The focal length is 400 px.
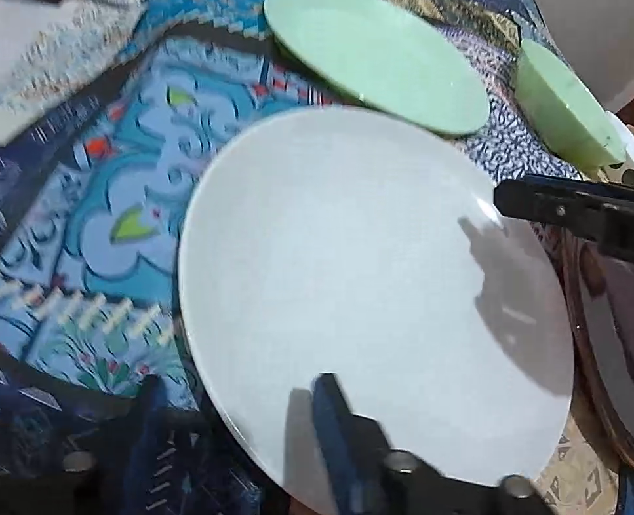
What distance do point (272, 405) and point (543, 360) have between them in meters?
0.14

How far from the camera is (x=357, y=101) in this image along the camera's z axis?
0.22 m

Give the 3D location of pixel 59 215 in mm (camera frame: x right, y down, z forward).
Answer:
(-104, -19, 140)

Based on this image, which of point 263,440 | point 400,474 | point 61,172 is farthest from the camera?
point 61,172

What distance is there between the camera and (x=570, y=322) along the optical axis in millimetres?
182

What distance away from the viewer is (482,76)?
0.31m

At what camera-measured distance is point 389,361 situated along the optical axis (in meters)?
0.15

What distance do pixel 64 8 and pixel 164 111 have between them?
29.0 cm

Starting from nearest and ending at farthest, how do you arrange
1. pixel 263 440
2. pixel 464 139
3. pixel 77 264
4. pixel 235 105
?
pixel 263 440
pixel 77 264
pixel 235 105
pixel 464 139

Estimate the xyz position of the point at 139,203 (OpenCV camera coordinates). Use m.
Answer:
(-0.067, -0.021, 0.142)

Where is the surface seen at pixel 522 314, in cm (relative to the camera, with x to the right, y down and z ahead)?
(10.3, 2.6, 18.1)

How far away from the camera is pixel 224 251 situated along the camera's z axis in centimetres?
13.7

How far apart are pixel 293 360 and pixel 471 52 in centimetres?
33.4

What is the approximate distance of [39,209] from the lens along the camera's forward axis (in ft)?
0.47

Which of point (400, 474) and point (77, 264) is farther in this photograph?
point (77, 264)

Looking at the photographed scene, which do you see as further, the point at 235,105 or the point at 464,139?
the point at 464,139

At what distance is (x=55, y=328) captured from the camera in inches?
4.68

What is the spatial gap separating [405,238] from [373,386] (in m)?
0.07

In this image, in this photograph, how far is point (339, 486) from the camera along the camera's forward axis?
82 mm

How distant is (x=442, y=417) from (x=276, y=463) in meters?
0.07

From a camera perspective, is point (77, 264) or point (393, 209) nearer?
point (77, 264)

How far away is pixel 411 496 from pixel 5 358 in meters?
0.13

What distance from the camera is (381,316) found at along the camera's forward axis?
15.6 cm
